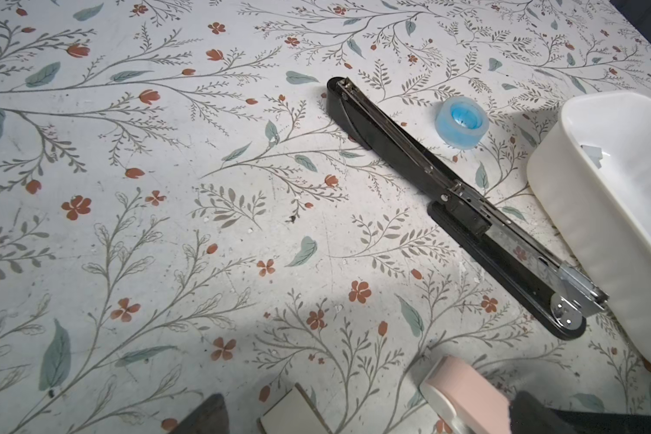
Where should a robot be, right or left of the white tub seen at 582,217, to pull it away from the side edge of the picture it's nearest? left
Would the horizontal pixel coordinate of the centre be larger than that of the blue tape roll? no
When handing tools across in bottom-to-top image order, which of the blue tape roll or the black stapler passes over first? the black stapler
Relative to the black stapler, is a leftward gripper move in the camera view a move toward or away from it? away from
